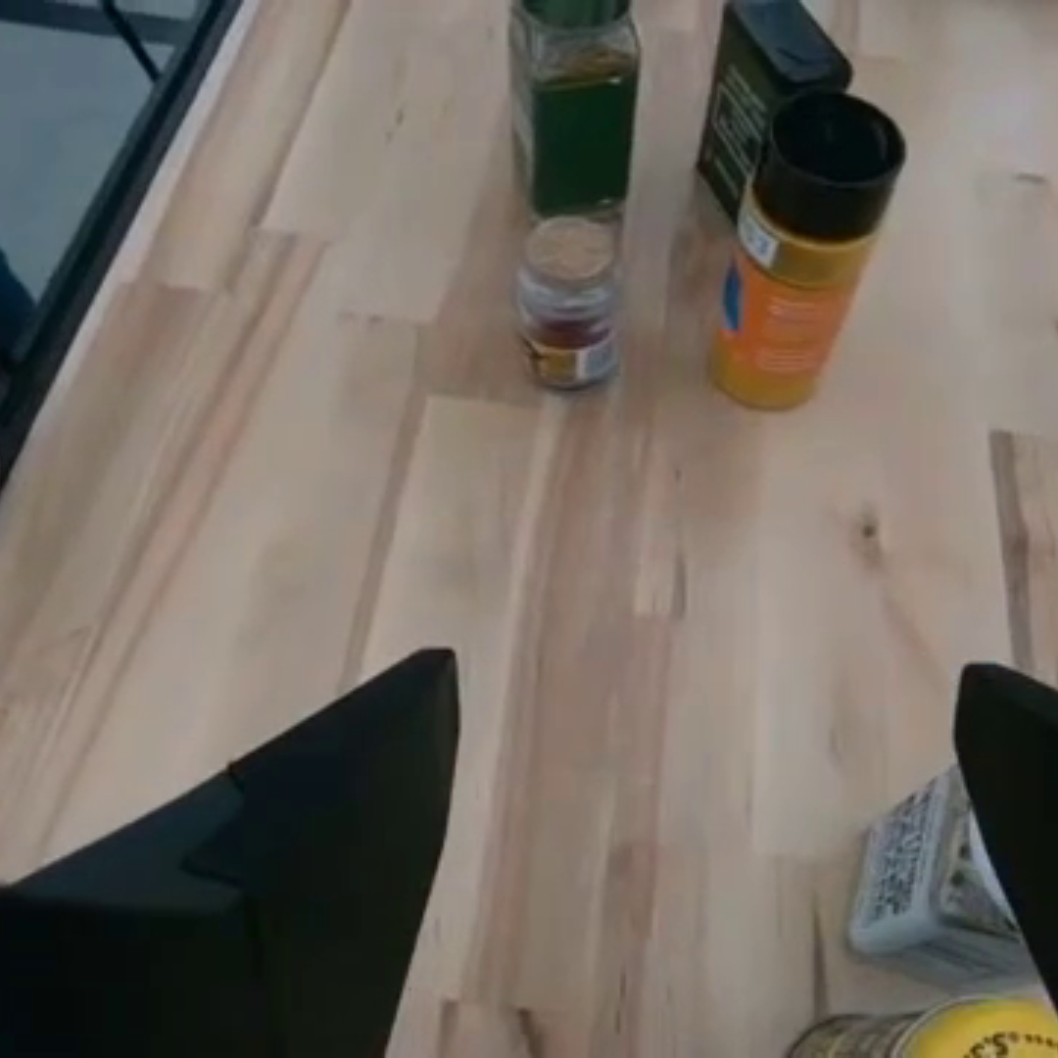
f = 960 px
1. For my lab report, what is the width of the jar located at (571, 248)? Report lengths in millimetres.
36
2. How much length does the jar located at (571, 248) have? Report lengths in millimetres.
63
